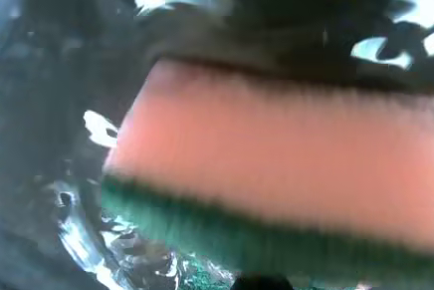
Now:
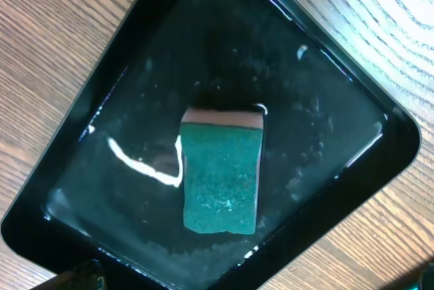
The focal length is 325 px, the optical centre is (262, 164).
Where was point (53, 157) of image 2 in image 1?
out of view
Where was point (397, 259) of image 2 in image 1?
out of view
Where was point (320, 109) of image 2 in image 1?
out of view
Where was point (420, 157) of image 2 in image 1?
out of view
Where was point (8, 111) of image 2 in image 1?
out of view
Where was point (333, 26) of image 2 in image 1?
out of view
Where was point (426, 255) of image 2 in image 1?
out of view
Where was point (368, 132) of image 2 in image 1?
out of view
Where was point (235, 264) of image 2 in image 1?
out of view
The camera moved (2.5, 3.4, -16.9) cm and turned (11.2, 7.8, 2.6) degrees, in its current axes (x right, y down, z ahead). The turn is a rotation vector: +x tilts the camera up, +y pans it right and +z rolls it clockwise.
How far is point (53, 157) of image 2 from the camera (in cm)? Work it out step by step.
In image 1: out of view, so can't triangulate
Depth by eye: about 24.0 cm
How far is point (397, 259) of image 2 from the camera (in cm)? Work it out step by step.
In image 1: out of view, so can't triangulate
Depth by eye: about 30.4 cm
